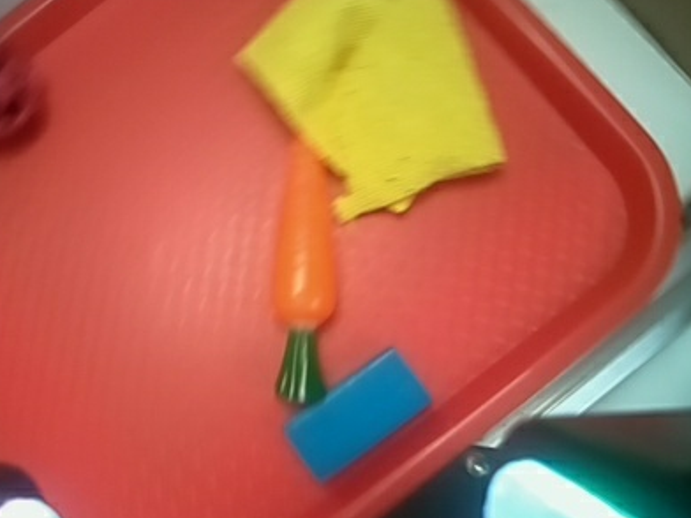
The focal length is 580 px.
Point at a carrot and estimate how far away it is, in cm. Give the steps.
Pixel: (302, 281)
Endpoints: (304, 147), (304, 402)
Apparent size = 402 - 147 = 255 px
True size: about 11.3 cm
Distance = focal length * true size / apparent size = 580 * 11.3 / 255 = 25.7 cm
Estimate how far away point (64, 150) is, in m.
0.288
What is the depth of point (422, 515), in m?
0.240
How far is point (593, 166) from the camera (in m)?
0.266
